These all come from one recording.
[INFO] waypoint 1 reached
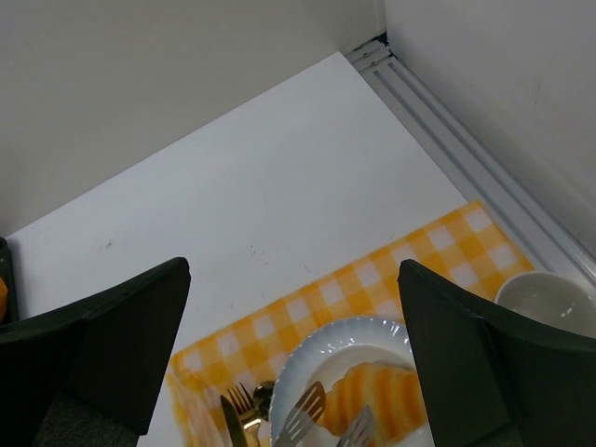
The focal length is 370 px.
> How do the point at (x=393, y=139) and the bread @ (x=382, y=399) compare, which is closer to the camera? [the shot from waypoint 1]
The bread @ (x=382, y=399).
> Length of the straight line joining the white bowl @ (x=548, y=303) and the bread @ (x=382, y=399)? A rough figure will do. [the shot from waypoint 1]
Approximately 0.19 metres.
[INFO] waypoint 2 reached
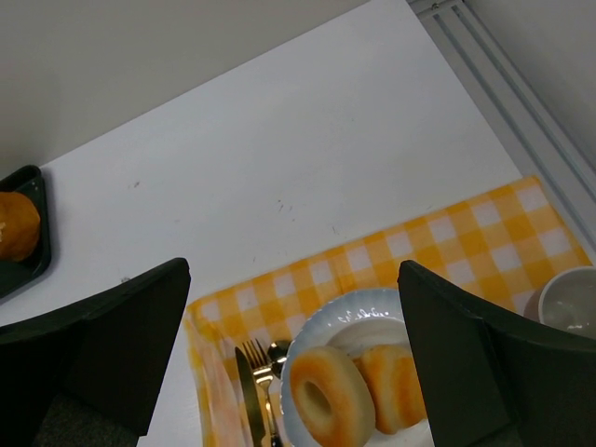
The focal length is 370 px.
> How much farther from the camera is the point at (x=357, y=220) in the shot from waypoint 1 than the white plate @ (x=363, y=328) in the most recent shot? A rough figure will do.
0.12 metres.
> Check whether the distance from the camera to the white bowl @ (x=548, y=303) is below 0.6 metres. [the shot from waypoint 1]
Yes.
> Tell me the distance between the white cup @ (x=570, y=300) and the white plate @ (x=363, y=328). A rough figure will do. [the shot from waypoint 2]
Approximately 0.20 metres.
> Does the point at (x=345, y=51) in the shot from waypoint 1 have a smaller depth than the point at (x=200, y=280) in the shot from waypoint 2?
No.
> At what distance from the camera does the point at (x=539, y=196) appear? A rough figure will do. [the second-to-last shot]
Approximately 0.50 metres.
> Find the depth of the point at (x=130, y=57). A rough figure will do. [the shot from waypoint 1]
Approximately 0.53 metres.
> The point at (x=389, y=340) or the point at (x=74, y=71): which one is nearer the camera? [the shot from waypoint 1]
The point at (x=389, y=340).
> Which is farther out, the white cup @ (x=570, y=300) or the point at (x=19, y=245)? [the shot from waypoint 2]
The point at (x=19, y=245).
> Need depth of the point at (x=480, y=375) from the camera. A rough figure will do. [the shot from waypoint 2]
Approximately 0.08 metres.
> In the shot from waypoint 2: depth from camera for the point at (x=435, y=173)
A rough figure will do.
Approximately 0.46 metres.
